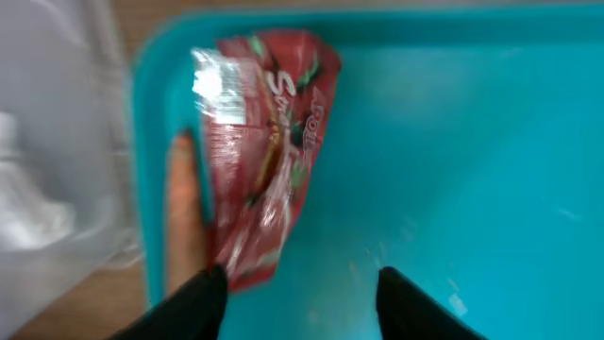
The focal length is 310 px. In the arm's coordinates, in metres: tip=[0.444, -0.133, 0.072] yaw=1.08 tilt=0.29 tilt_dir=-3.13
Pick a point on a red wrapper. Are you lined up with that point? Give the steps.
Red wrapper: pixel (274, 69)
Where the gripper would land: (320, 205)
Error right in the image ~ -0.017 m
Error up in the image ~ 0.067 m
Image right, in the arm's axes = (cos(yaw), sin(yaw)) = (cos(1.08), sin(1.08)) = (0.471, 0.882)
Image up, in the arm's axes = (-sin(yaw), cos(yaw)) = (-0.882, 0.471)
Move = error right * image right + error up * image up = -0.017 * (0.471, 0.882) + 0.067 * (-0.882, 0.471) = (-0.067, 0.017) m
Target = tip + move = (0.444, -0.133) + (-0.067, 0.017) = (0.377, -0.116) m
Length of the move = sqrt((-0.067)**2 + 0.017**2) = 0.069 m
Lined up (within 0.02 m)? 0.069 >= 0.02, so no
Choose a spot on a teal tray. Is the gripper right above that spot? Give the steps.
Teal tray: pixel (456, 194)
Where the gripper would land: (320, 205)
Error right in the image ~ 0.069 m
Error up in the image ~ 0.009 m
Image right, in the arm's axes = (cos(yaw), sin(yaw)) = (cos(1.08), sin(1.08)) = (0.471, 0.882)
Image up, in the arm's axes = (-sin(yaw), cos(yaw)) = (-0.882, 0.471)
Move = error right * image right + error up * image up = 0.069 * (0.471, 0.882) + 0.009 * (-0.882, 0.471) = (0.025, 0.065) m
Target = tip + move = (0.444, -0.133) + (0.025, 0.065) = (0.469, -0.068) m
Length of the move = sqrt(0.025**2 + 0.065**2) = 0.070 m
Lined up (within 0.02 m)? 0.070 >= 0.02, so no
